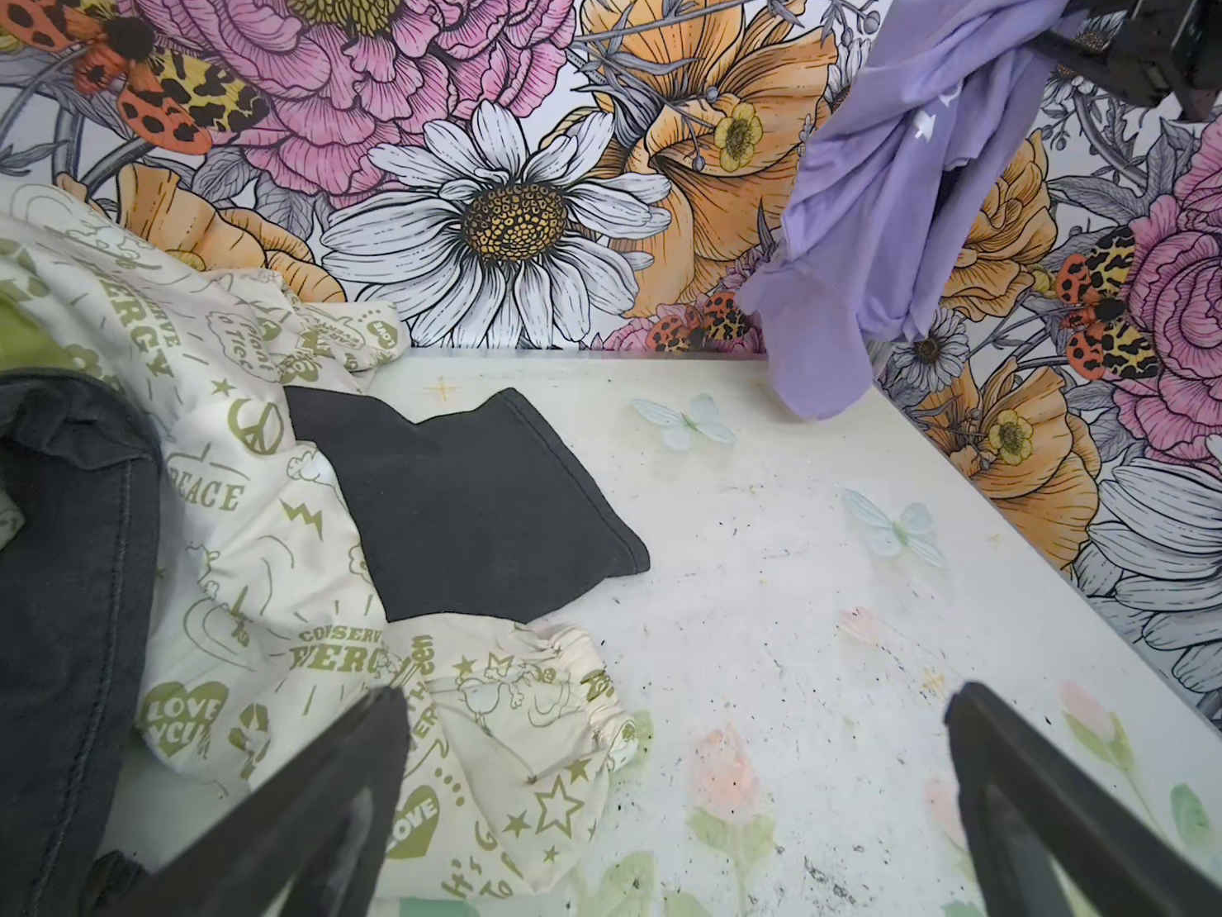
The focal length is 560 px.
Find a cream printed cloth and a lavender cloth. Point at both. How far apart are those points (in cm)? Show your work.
Cream printed cloth: at (273, 639), depth ≈ 25.6 cm
Lavender cloth: at (944, 96), depth ≈ 38.4 cm
Difference in the image plane ≈ 47.6 cm
Depth difference = 38.4 - 25.6 = 12.8 cm
Distance = sqrt(difference in the image plane^2 + depth difference^2) = sqrt(47.6^2 + 12.8^2) = 49.3 cm
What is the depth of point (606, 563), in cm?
41.9
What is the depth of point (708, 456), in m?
0.575
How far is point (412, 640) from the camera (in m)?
0.323
